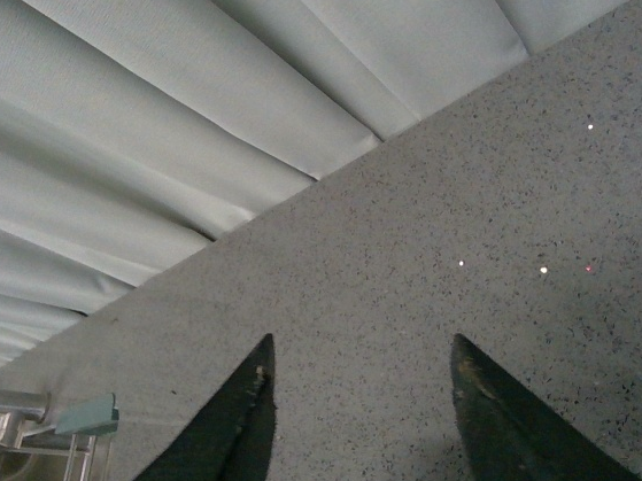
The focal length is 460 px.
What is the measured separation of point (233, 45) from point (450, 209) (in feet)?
0.651

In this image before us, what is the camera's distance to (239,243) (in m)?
0.529

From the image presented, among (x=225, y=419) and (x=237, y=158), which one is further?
(x=237, y=158)

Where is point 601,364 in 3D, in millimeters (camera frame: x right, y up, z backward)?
(149, -66, -242)

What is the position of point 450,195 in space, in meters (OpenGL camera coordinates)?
(0.099, 0.034, -0.350)

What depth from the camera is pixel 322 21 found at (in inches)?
11.85

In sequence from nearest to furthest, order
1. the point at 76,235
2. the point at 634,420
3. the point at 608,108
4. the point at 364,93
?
the point at 634,420 → the point at 608,108 → the point at 364,93 → the point at 76,235

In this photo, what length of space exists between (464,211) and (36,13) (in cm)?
32.4

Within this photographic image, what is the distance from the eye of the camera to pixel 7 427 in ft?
2.402

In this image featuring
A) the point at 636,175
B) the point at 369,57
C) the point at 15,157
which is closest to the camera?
the point at 636,175

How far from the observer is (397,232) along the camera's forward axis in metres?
0.373

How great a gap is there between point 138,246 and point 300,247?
23.7 centimetres

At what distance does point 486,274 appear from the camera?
30.7 centimetres

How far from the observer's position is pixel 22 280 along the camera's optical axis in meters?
0.639

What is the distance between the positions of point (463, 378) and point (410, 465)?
0.788 ft

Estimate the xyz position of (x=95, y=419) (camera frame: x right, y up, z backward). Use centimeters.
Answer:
(-30.9, -24.6, -61.7)

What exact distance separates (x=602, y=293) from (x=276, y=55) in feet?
0.901

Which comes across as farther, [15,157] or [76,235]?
[76,235]

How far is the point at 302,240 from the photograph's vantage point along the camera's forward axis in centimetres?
45.2

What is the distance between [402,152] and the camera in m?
0.401

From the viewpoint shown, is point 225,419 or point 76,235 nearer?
point 225,419

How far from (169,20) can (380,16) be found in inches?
5.46

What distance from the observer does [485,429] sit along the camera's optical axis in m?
0.081
